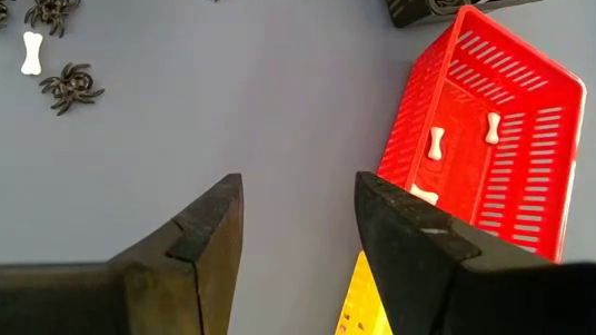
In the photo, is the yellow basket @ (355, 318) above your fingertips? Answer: no
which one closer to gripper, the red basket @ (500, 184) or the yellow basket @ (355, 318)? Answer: yellow basket
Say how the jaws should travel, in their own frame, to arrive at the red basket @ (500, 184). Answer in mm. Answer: right by 166, down by 74, forward by 141
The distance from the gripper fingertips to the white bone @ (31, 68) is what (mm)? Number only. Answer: 180
